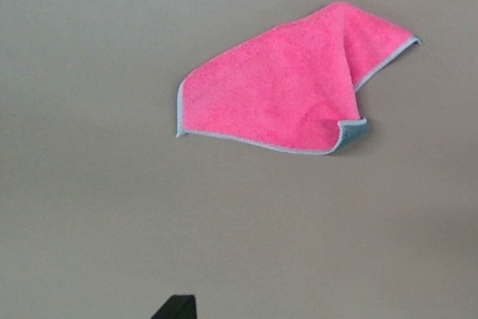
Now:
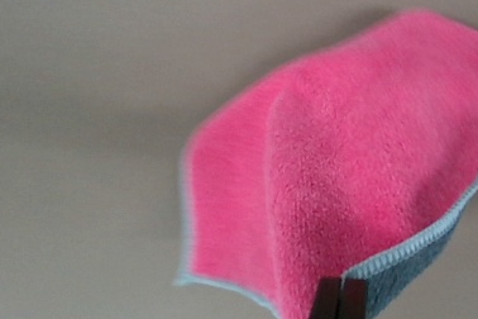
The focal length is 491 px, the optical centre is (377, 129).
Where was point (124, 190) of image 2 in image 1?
[163, 133]
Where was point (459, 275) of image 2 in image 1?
[381, 191]
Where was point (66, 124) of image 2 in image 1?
[131, 88]
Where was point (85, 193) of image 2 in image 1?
[137, 135]
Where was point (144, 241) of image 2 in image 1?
[173, 169]
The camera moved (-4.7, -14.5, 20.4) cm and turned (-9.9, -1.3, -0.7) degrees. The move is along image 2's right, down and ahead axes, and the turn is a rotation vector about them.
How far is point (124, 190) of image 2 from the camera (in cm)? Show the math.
Same point in image 1: (163, 133)
Lens distortion: small
Corrected for the turn = (163, 133) rotated by (9.9, 1.3, 0.7) degrees = (174, 45)
Disparity in y = 45 − 190 = -145 px
Pixels from centre = 45 − 129 = -84 px
Depth = (focal length × move down − pixels from centre × move ahead) ÷ disparity = (491 × (-14.5) − (-84) × 20.4) ÷ (-145) = (-7119.5 − (-1713.6)) ÷ (-145) = -5405.9 ÷ (-145) = 37.3 cm
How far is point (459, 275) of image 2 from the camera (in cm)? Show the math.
Same point in image 1: (381, 191)
Lens distortion: small
Corrected for the turn = (381, 191) rotated by (9.9, 1.3, 0.7) degrees = (392, 106)
Disparity in y = 106 − 275 = -169 px
Pixels from centre = 106 − 129 = -23 px
Depth = (focal length × move down − pixels from centre × move ahead) ÷ disparity = (491 × (-14.5) − (-23) × 20.4) ÷ (-169) = (-7119.5 − (-469.2)) ÷ (-169) = -6650.3 ÷ (-169) = 39.4 cm
